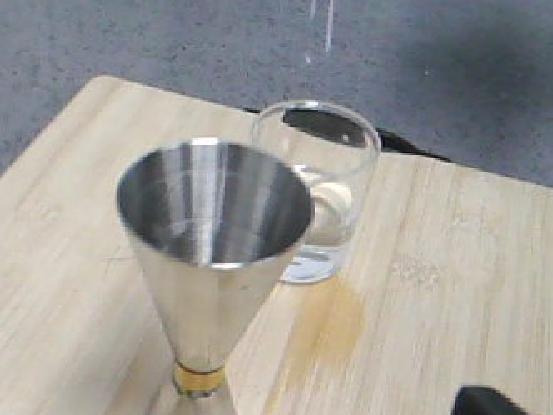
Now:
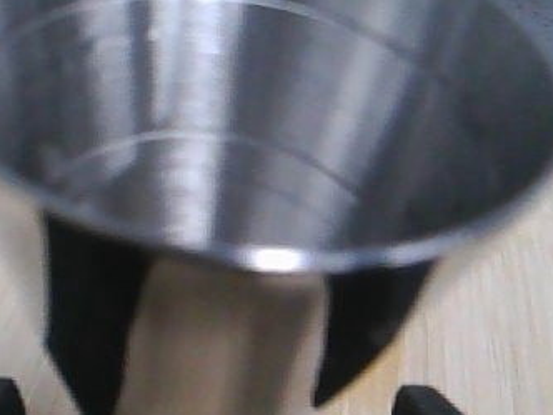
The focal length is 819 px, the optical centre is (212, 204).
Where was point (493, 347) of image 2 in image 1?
[417, 340]
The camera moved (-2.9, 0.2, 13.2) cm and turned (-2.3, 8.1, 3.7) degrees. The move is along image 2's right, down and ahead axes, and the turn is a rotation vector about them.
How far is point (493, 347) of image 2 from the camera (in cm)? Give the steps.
Same point in image 1: (417, 340)
Lens distortion: small
Without the rotation = (417, 340) rotated by (2.3, -8.1, -3.7) degrees = (304, 294)
Parallax in x = 304 − 493 = -189 px
Pixels from centre = 304 − 212 = 92 px
Depth = (focal length × move right − pixels from centre × move ahead) ÷ parallax = (819 × (-2.9) − 92 × 13.2) ÷ (-189) = (-2375.1 − 1214.4) ÷ (-189) = -3589.5 ÷ (-189) = 19.0 cm
